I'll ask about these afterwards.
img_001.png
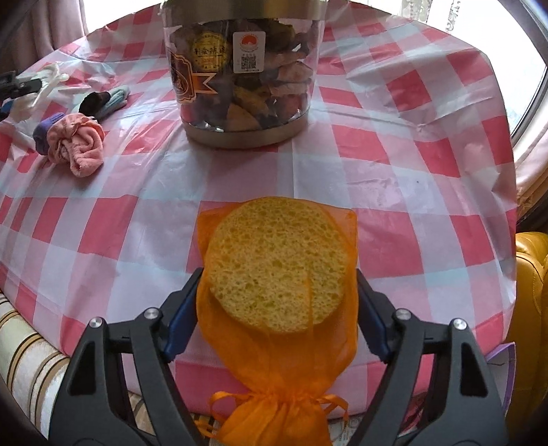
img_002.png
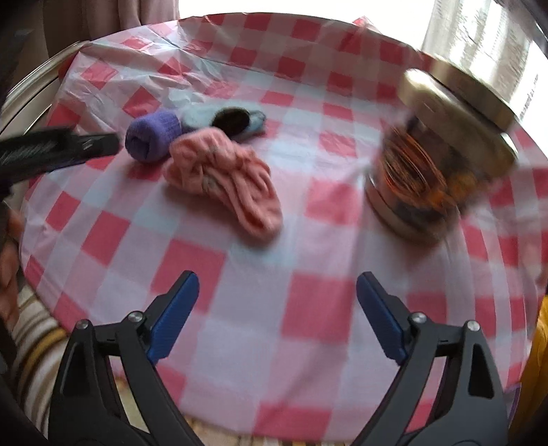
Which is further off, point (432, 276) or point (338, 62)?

point (338, 62)

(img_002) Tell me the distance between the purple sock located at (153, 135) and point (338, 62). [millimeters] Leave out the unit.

386

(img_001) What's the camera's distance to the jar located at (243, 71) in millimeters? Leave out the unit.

113

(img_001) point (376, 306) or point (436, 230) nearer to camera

point (376, 306)

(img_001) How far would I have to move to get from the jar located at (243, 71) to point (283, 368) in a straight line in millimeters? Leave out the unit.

164

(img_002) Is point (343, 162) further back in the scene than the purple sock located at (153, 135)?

yes

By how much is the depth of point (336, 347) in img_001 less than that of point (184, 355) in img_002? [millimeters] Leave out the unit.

51

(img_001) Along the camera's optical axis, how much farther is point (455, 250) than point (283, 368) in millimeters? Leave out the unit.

63

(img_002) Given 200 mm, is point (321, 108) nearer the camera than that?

no

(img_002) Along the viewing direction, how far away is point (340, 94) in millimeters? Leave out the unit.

370

